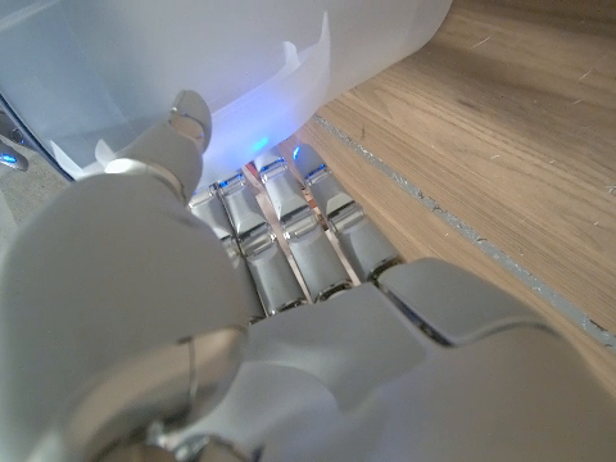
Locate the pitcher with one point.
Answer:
(200, 77)

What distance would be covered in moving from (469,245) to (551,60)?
0.203m

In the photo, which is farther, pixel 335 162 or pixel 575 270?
pixel 335 162

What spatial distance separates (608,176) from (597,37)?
0.272ft

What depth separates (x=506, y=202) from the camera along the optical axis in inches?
11.41

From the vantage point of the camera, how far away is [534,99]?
8.82 inches

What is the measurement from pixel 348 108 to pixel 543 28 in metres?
0.246

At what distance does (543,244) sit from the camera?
0.281 m

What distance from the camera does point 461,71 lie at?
256 mm

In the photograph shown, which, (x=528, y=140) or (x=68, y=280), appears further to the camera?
(x=528, y=140)

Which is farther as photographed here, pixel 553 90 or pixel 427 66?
pixel 427 66

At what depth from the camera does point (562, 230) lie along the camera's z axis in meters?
0.258

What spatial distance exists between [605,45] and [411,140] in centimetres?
17.6

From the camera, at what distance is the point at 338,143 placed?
501 millimetres

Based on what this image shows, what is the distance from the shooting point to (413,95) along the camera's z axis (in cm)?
31.2

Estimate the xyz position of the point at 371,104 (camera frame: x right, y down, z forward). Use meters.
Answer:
(0.079, -0.147, 0.376)

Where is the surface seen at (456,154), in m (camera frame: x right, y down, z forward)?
(0.148, -0.071, 0.307)

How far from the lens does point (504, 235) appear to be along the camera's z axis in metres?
0.312
